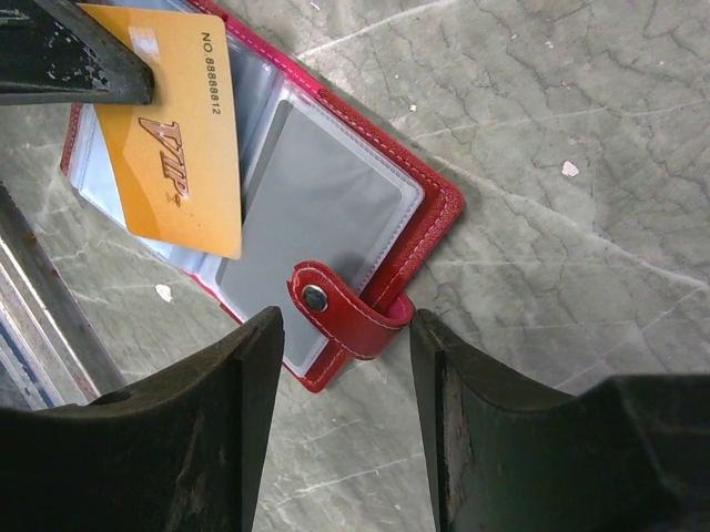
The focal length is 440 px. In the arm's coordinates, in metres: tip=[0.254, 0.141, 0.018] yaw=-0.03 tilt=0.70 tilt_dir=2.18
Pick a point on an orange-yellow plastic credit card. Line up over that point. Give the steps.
Orange-yellow plastic credit card: pixel (173, 155)
Going straight down, the gripper lands at: (354, 312)
Error right in the image ≈ -0.069 m
Error up in the image ≈ 0.051 m
Image right, in the arm's axes = (cos(yaw), sin(yaw)) = (cos(-0.03), sin(-0.03)) = (1.000, -0.030)
Image up, in the arm's axes = (-sin(yaw), cos(yaw)) = (0.030, 1.000)
Move = error right × image right + error up × image up = -0.069 × (1.000, -0.030) + 0.051 × (0.030, 1.000) = (-0.067, 0.053) m
Goal = tip + move = (0.254, 0.141) + (-0.067, 0.053) = (0.187, 0.194) m
Distance to move = √((-0.067)² + 0.053²) = 0.085 m
Lined up before the move (within 0.02 m)? 0.085 ≥ 0.02, so no
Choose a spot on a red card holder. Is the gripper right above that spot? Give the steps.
Red card holder: pixel (358, 324)
Going straight down, the gripper lands at: (354, 312)
Error right in the image ≈ 0.007 m
Error up in the image ≈ 0.002 m
Image right, in the arm's axes = (cos(yaw), sin(yaw)) = (cos(-0.03), sin(-0.03)) = (1.000, -0.030)
Image up, in the arm's axes = (-sin(yaw), cos(yaw)) = (0.030, 1.000)
Move = error right × image right + error up × image up = 0.007 × (1.000, -0.030) + 0.002 × (0.030, 1.000) = (0.007, 0.002) m
Goal = tip + move = (0.254, 0.141) + (0.007, 0.002) = (0.261, 0.143) m
Distance to move = √(0.007² + 0.002²) = 0.007 m
Lined up (within 0.02 m)? 0.007 < 0.02, so yes
